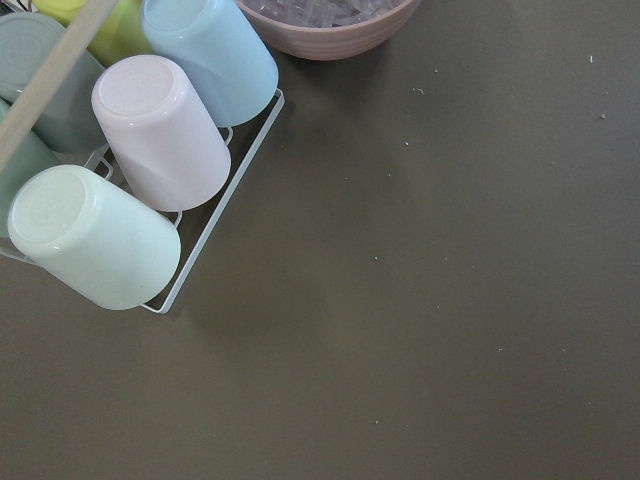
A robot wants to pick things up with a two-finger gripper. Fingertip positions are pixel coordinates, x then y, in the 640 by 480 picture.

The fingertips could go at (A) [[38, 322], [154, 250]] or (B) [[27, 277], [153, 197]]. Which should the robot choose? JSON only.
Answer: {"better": "B", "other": "slips"}

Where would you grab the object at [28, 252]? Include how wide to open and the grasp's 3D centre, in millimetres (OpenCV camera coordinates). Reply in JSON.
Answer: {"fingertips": [[59, 298], [132, 175]], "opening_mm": 84, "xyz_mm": [-134, -5, 278]}

